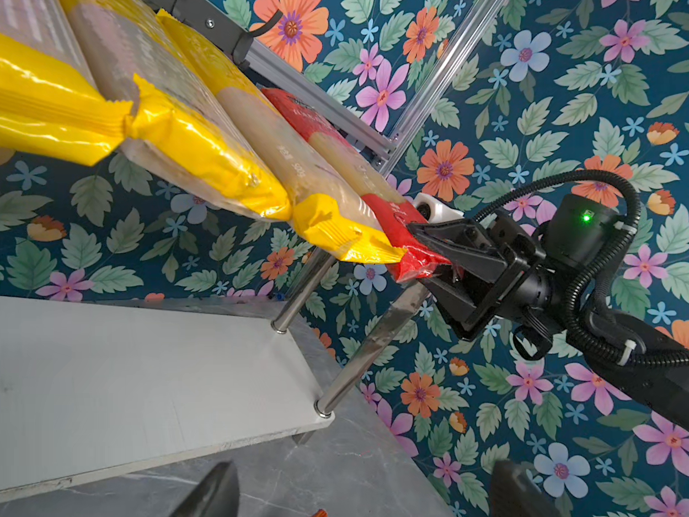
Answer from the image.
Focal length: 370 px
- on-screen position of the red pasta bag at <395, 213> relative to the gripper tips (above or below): Above.
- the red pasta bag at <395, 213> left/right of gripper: Right.
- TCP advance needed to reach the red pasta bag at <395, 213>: 21.2 cm.
